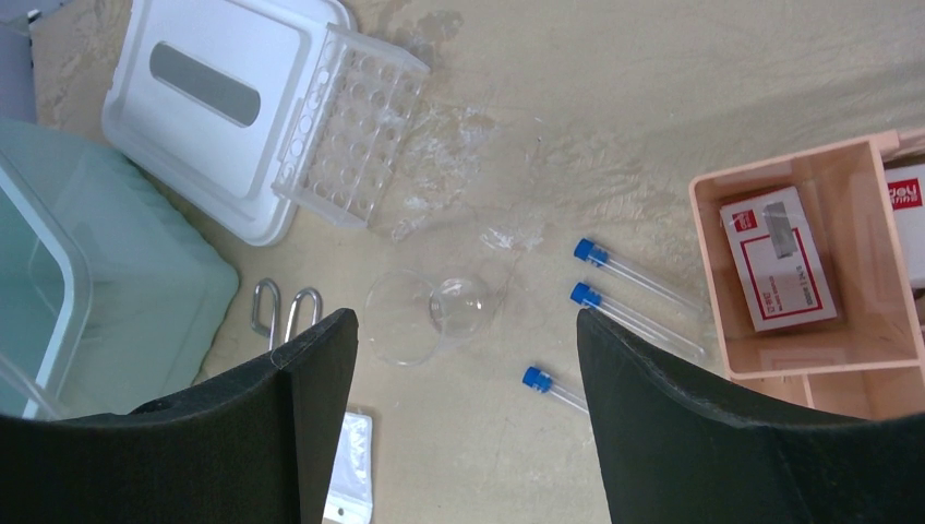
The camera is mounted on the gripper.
Seen from the wrist camera, if the white lid near <219, 55> were carried over to a box held by the gripper, which way would the white lid near <219, 55> move, left or right?
A) right B) left
Answer:
A
Is 'go right' good advice for getting the gripper to the white lid near <219, 55>, judging by the camera view?
A) no B) yes
Answer:
A
